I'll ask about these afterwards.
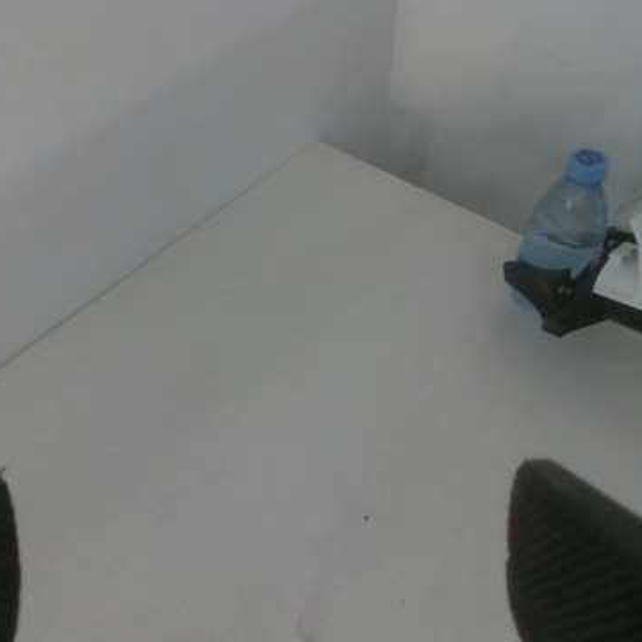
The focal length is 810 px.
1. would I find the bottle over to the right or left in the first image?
right
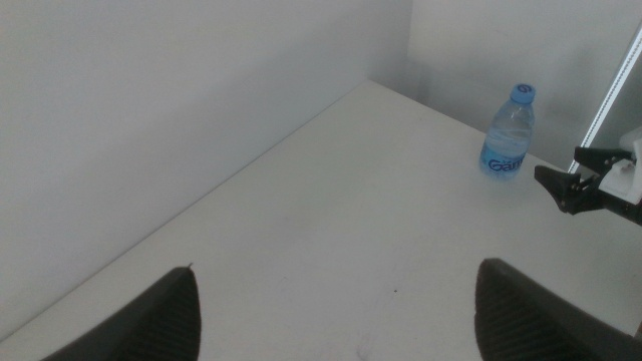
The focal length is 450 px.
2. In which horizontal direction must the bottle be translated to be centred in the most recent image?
left
